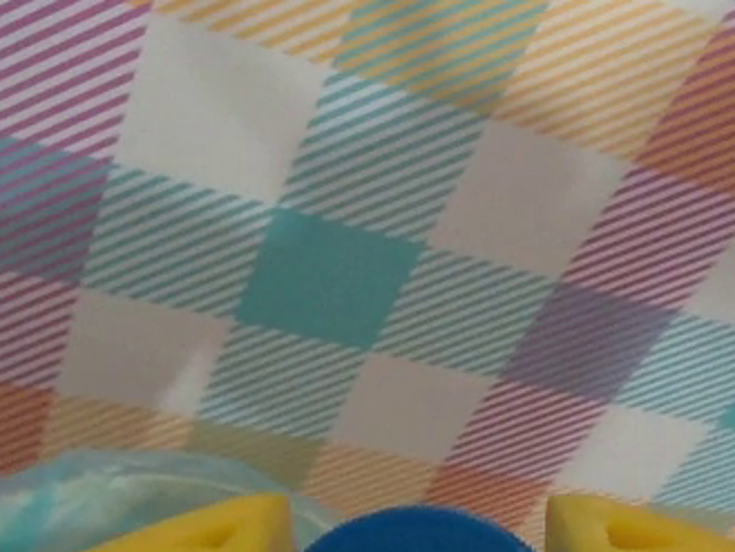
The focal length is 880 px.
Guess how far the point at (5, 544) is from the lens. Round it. The camera is separated from the point at (5, 544) by 35 cm.
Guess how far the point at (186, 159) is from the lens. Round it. The camera is separated from the point at (186, 159) by 45 cm.
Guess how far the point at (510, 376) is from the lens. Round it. The camera is separated from the point at (510, 376) by 57 cm.
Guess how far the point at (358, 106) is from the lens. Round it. The camera is separated from the point at (358, 106) by 44 cm.
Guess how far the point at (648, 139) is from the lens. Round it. The camera is separated from the point at (648, 139) by 46 cm.
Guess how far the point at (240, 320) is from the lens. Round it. The camera is separated from the point at (240, 320) by 53 cm.
